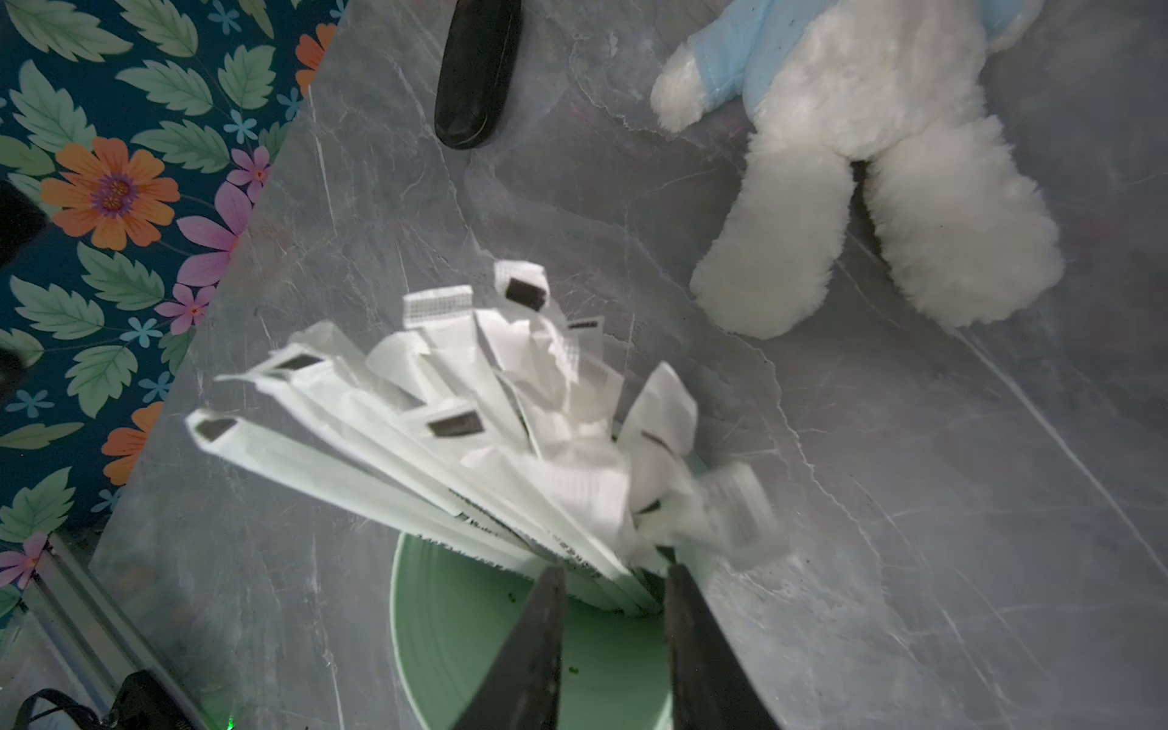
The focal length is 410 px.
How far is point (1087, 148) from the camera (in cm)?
23.2
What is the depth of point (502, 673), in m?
0.065
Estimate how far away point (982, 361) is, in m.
0.229
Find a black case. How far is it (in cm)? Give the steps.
Position in the image: (484, 69)
Edge pixels: (441, 65), (509, 78)
Size in the image = √((509 − 441)² + (78 − 65)²) = 69 px
True size ≈ 6.0 cm
Depth = focal length × true size ÷ size in the image = 410 × 6.0 ÷ 69 = 35.7 cm
